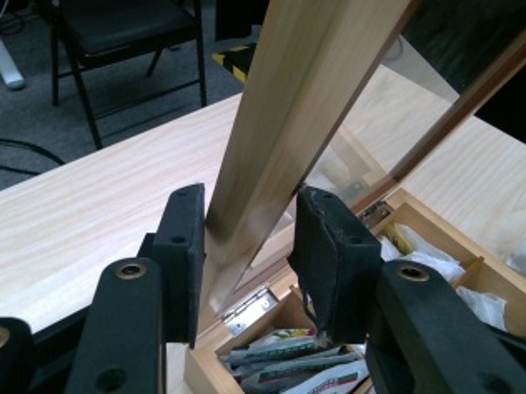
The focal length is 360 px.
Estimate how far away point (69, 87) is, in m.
1.501
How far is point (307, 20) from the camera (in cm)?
5.7
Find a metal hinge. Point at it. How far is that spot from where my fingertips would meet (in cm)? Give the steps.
Where the fingertips would meet: pixel (254, 218), depth ≈ 11.2 cm
Metal hinge: pixel (248, 310), depth ≈ 23.1 cm
Forward = object depth − fingertip depth = 23.1 − 11.2 = 11.9 cm
Right of the fingertips ≈ 0.8 cm
Down from the fingertips ≈ 6.6 cm
Distance = √(forward² + right² + down²) = √(11.9² + 0.8² + 6.6²) = 13.6 cm
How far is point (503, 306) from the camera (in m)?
0.269
